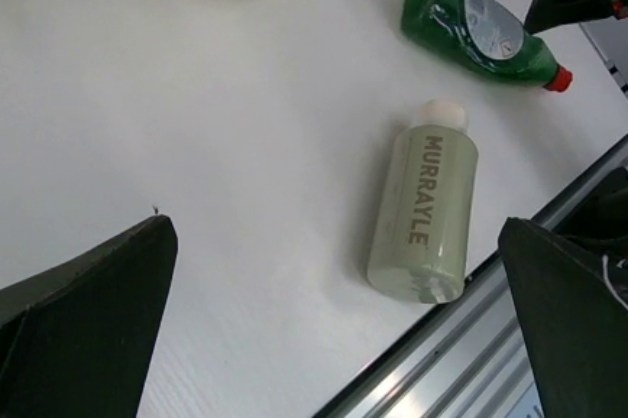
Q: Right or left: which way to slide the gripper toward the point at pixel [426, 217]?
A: right
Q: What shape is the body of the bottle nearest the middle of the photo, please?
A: Roughly cylindrical
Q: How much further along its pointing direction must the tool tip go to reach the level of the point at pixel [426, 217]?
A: Roughly 14.2 cm.
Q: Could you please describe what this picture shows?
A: Two dark gripper fingers reach over a white surface where a pale green bottle stands out, with a green, red-capped bottle lying near the top right and a ridged metal rail along the lower right.
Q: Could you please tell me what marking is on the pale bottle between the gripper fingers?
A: It has the word "MURRAYLE" printed along its side in dark capital letters.
